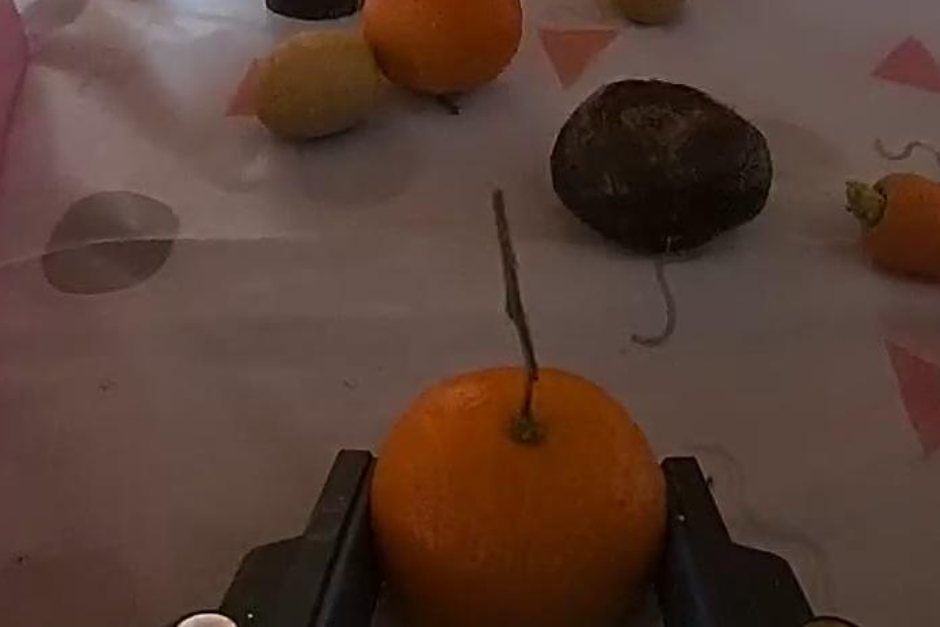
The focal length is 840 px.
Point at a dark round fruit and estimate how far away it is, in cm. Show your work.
Pixel: (651, 162)
Opposite edges: (571, 114), (748, 220)
Apparent size = sqrt((748 - 571)**2 + (220 - 114)**2) = 206 px
Physical size ~ 4.1 cm
Distance from the camera = focal length * physical size / apparent size = 840 * 4.1 / 206 = 16.7 cm
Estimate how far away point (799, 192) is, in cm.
18.5
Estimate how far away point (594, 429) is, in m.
0.10
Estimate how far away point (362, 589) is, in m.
0.10
